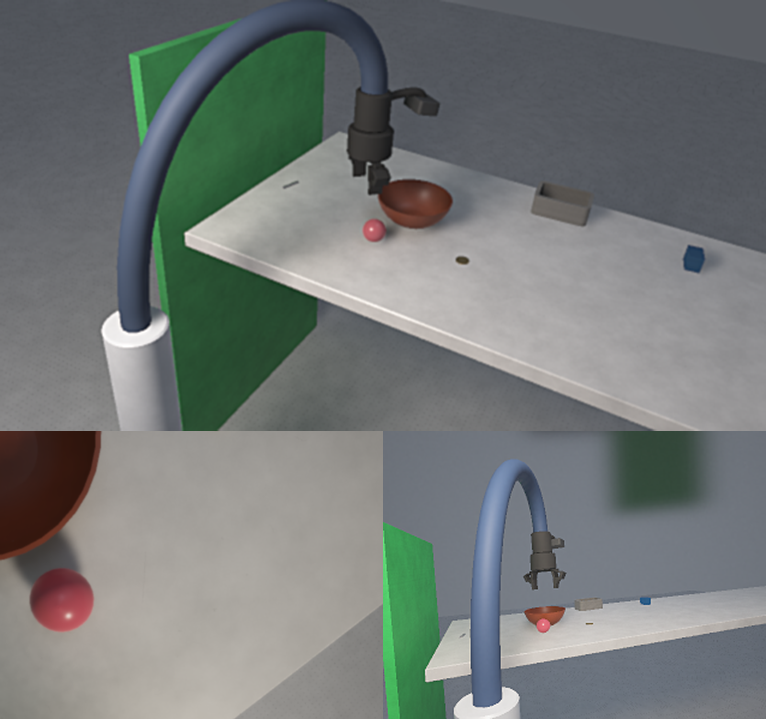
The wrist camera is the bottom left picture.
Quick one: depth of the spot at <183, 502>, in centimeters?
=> That's 26.0 cm.
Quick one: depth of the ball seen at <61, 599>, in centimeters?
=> That's 20.8 cm.
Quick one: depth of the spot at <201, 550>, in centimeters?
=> That's 26.8 cm.
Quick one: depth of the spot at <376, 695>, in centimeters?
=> That's 112.5 cm.
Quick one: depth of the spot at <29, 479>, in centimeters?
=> That's 22.8 cm.
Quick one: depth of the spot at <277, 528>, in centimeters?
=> That's 28.0 cm.
